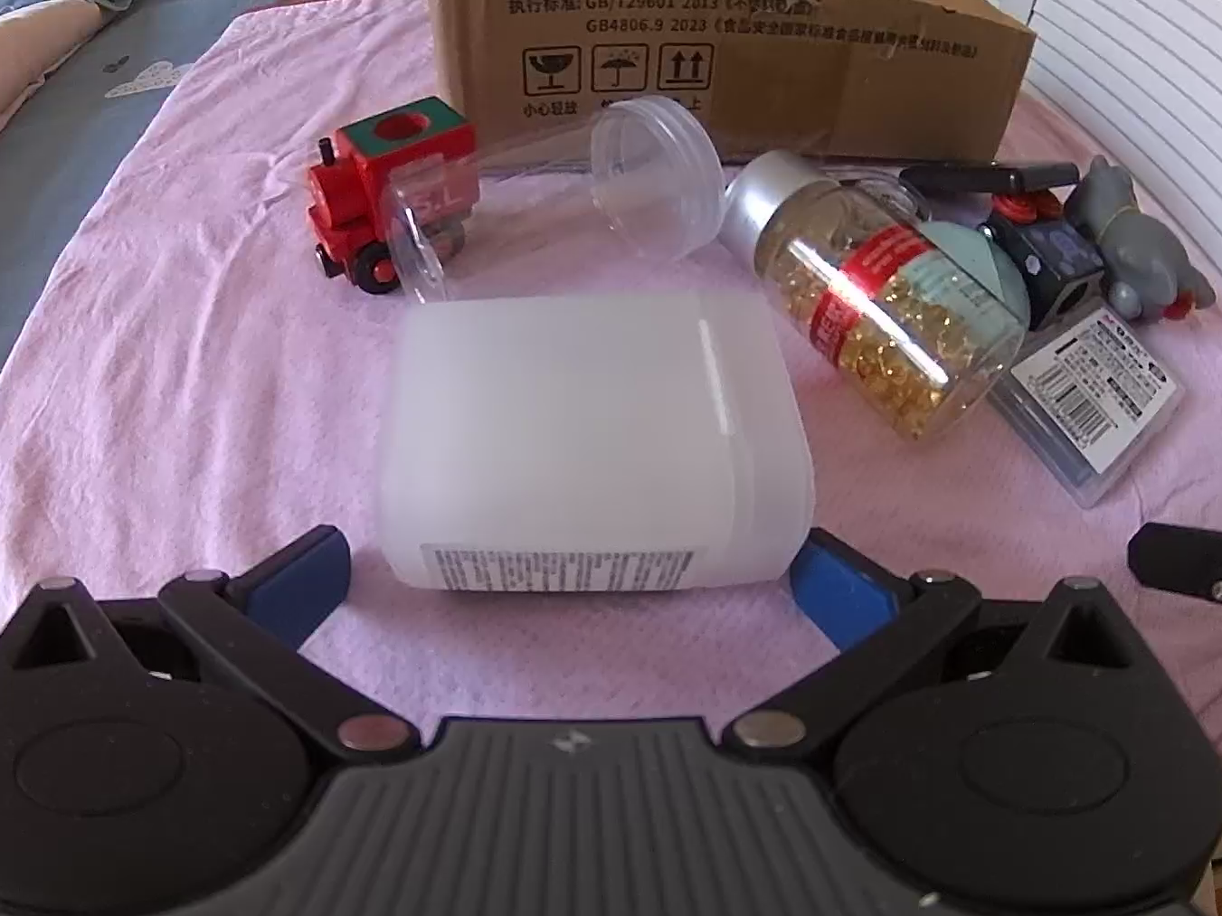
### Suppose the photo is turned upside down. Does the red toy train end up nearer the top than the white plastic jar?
No

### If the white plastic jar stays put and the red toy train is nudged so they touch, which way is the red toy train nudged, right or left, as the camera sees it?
Right

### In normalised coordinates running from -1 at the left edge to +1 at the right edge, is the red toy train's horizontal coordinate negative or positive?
Negative

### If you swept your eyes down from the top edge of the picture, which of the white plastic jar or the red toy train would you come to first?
The red toy train

